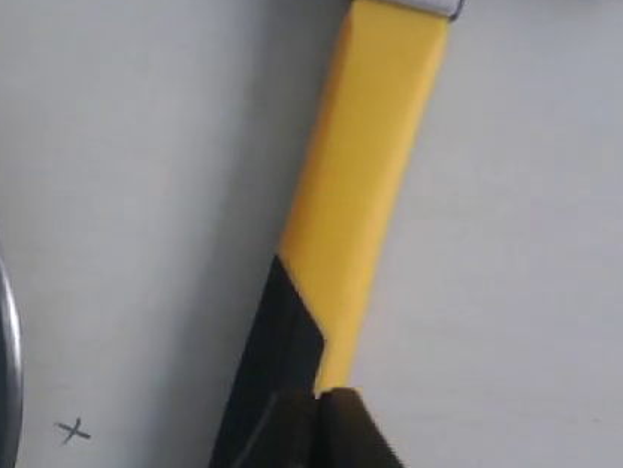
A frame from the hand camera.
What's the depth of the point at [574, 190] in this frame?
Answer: Approximately 19.8 cm
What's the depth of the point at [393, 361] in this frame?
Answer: Approximately 20.9 cm
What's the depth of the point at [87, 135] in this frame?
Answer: Approximately 20.5 cm
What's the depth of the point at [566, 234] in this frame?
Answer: Approximately 20.0 cm
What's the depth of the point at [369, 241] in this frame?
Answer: Approximately 18.2 cm
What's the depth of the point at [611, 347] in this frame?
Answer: Approximately 20.4 cm
